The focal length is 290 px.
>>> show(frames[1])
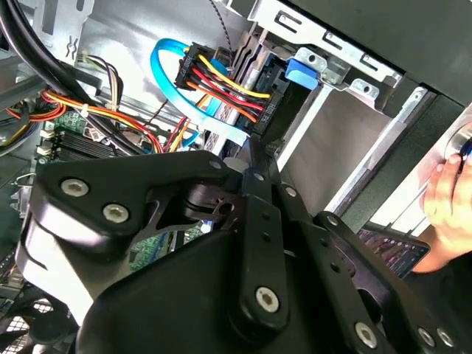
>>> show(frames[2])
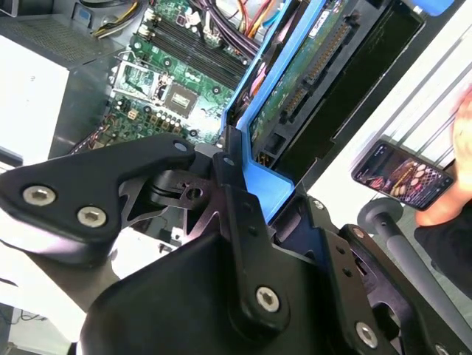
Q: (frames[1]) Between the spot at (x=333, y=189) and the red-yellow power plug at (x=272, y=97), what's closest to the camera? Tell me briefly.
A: Going with the red-yellow power plug at (x=272, y=97).
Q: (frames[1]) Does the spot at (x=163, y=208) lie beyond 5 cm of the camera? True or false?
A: True
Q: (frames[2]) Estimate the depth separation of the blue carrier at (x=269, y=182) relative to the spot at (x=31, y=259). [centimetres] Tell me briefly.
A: 6.8 cm farther.
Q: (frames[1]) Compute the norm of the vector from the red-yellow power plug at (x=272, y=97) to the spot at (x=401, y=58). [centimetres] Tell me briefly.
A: About 6.3 cm.
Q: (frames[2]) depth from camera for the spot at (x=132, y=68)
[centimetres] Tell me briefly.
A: Maybe 39.5 cm.
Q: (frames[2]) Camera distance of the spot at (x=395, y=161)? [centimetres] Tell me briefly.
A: Roughly 46.6 cm from the viewpoint.
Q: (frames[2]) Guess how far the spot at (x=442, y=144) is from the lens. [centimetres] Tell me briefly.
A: Roughly 46.3 cm.
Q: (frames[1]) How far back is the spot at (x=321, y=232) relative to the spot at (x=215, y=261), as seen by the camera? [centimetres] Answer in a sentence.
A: That's about 2.0 cm.
